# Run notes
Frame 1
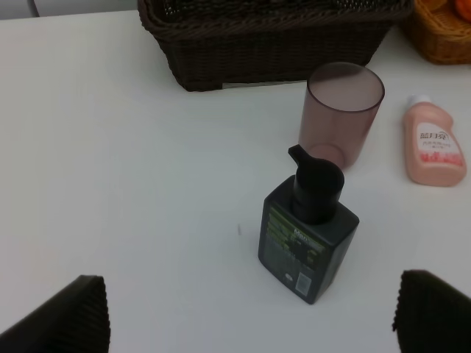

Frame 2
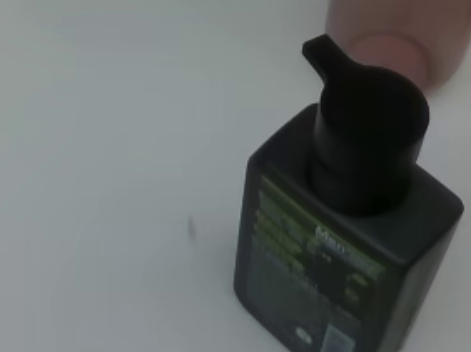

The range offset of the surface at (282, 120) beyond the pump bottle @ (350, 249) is 6in.
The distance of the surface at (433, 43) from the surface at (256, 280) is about 6in.
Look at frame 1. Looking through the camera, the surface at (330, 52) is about 21in away.
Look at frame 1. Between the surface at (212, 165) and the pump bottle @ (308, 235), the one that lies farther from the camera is the surface at (212, 165).
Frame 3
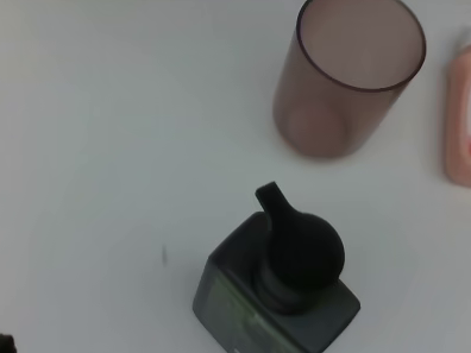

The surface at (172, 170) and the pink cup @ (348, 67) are 5in apart.
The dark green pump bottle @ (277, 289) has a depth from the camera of 11in.
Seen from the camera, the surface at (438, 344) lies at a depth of 17in.
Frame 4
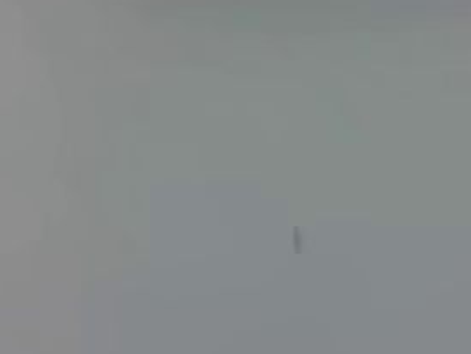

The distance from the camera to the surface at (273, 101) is 19in.
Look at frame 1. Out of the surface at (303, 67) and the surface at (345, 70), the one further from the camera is the surface at (303, 67).
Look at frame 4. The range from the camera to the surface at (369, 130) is 19in.
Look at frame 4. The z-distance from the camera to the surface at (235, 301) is 17in.
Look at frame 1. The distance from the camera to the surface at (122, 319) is 15in.
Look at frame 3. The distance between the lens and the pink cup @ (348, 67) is 16in.
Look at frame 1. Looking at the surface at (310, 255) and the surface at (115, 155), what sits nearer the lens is the surface at (310, 255).
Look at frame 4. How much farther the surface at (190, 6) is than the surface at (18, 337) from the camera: 4in.
